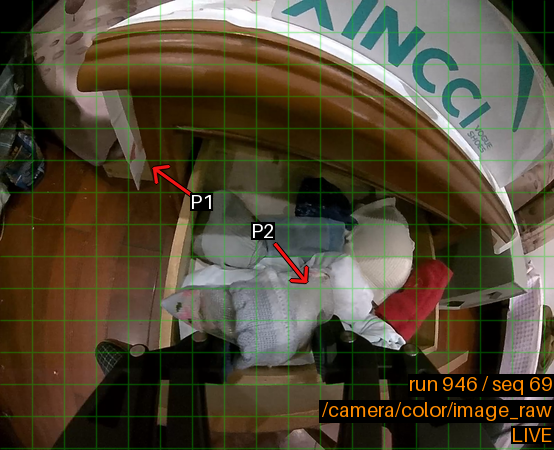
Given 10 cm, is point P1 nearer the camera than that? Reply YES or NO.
NO
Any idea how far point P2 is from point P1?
16.7 cm
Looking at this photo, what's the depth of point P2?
9.8 cm
